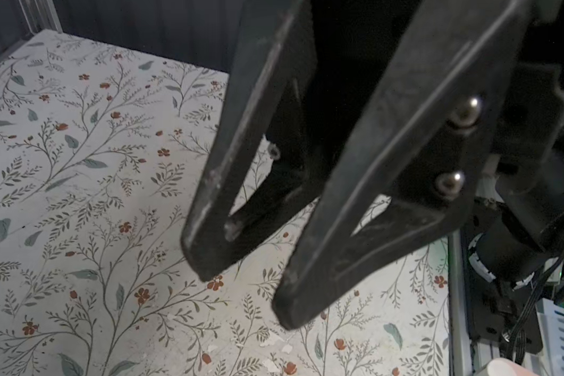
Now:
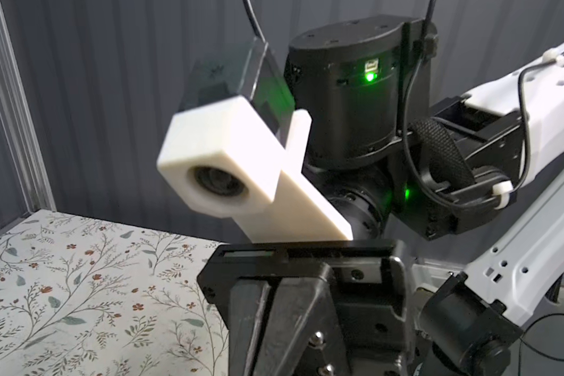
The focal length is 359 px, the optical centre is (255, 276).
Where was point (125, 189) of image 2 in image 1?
[141, 4]
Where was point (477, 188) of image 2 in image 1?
moved
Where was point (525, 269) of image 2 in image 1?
out of view
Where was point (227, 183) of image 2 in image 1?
moved
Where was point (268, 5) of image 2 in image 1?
out of view
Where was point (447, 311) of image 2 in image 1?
[539, 172]
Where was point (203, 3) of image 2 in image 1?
out of view
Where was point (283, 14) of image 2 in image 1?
out of view
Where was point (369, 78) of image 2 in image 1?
out of view
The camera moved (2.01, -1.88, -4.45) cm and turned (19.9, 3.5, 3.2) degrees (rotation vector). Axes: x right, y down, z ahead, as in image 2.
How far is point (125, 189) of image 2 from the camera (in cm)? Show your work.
Match in image 1: (141, 4)
Lens distortion: small, but non-square pixels can throw off triangulation
Estimated depth ≈ 74.2 cm
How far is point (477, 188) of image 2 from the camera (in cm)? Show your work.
Match in image 1: it moved, so can't triangulate
Estimated depth ≈ 22.0 cm
